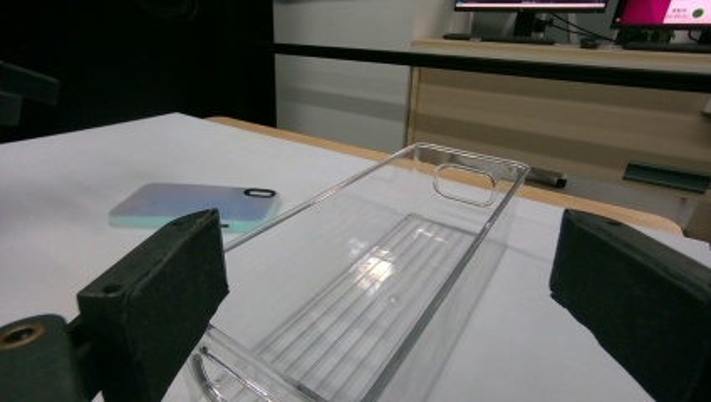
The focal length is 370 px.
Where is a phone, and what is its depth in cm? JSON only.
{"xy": [161, 201], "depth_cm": 35.9}
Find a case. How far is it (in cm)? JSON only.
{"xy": [361, 273], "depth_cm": 26.9}
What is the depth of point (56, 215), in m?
0.33
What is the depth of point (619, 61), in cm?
105.1
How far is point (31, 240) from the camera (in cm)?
29.7
